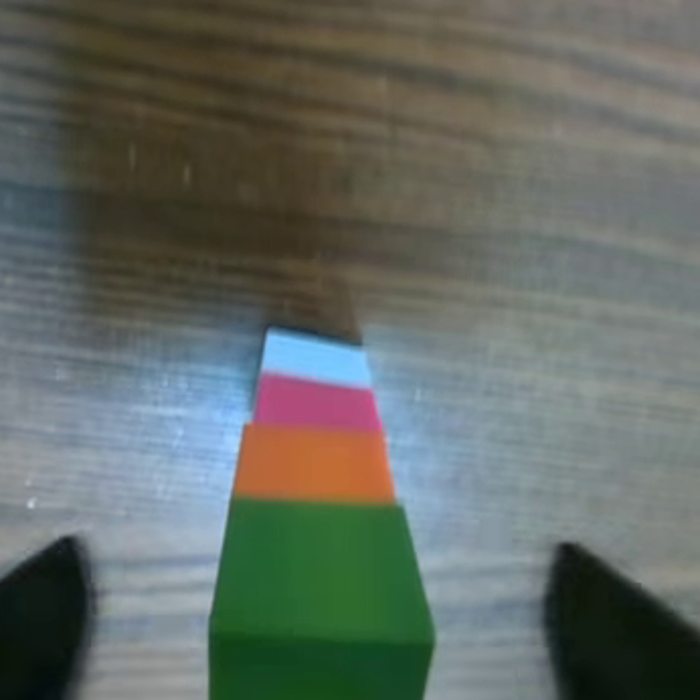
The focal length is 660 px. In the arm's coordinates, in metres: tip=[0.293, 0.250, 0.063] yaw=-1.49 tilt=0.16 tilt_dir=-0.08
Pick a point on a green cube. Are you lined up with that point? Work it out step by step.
Green cube: pixel (318, 595)
Where the gripper would land: (316, 574)
Error right in the picture ≈ 0.000 m
Error up in the picture ≈ 0.009 m (measured parallel to the ground, though from here the point appears below the landing spot)
Picture right, in the arm's axes = (cos(yaw), sin(yaw)) = (cos(-1.49), sin(-1.49)) = (0.081, -0.997)
Picture up, in the arm's axes = (-sin(yaw), cos(yaw)) = (0.997, 0.081)
Move = error right × picture right + error up × picture up = 0.000 × (0.081, -0.997) + 0.009 × (0.997, 0.081) = (0.009, 0.001) m
Goal = tip + move = (0.293, 0.250) + (0.009, 0.001) = (0.302, 0.251) m
Distance to move = √(0.009² + 0.001²) = 0.009 m
Lined up (within 0.02 m)? 0.009 < 0.02, so yes
